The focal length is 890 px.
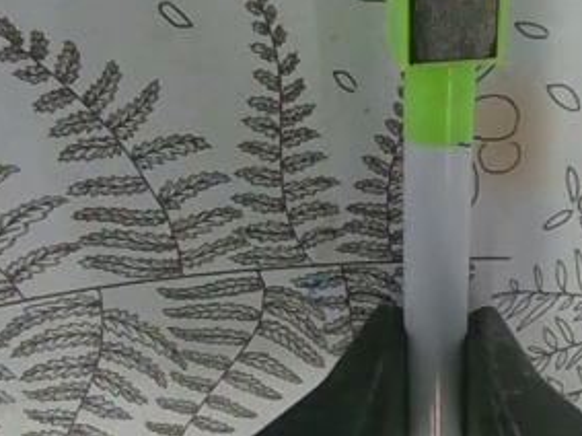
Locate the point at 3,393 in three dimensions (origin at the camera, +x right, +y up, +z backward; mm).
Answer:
(-46, -29, -153)

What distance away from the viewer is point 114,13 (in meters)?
0.129

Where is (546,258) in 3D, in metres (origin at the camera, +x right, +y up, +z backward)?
(0.043, -0.007, -0.145)

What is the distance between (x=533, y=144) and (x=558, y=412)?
5.7 cm

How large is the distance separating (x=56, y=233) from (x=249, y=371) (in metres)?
0.038

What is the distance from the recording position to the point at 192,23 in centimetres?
13.0

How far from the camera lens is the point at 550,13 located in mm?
129

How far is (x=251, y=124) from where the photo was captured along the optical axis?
13.6cm

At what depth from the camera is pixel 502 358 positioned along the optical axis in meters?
0.111

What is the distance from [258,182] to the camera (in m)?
0.139

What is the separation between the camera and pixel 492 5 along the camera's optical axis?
9.9cm

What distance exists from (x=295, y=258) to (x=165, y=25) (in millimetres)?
41

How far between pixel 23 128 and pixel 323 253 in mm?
48

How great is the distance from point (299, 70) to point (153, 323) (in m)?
0.048

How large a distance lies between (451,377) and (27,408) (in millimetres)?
71

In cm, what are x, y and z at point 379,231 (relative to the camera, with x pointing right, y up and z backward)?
(1.5, -0.2, -14.3)

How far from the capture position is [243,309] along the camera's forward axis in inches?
5.83

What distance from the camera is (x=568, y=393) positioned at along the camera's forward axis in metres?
0.156
